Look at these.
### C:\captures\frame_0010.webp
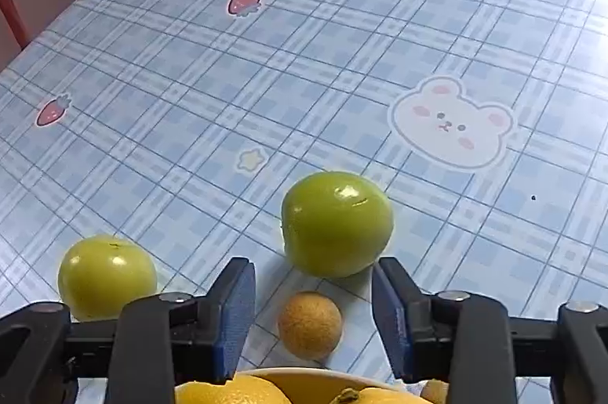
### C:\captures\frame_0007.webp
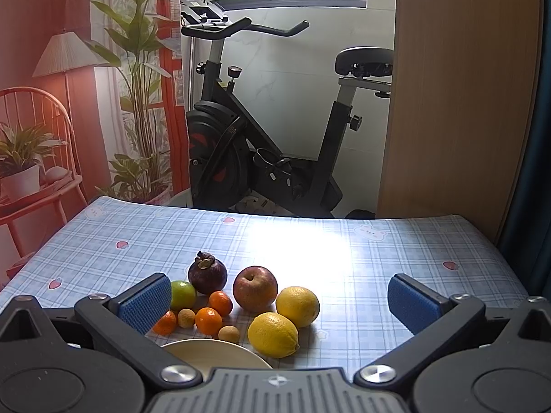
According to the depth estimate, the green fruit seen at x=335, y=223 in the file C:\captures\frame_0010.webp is twenty-four centimetres from the camera.
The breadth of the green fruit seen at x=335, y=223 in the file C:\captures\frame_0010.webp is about five centimetres.
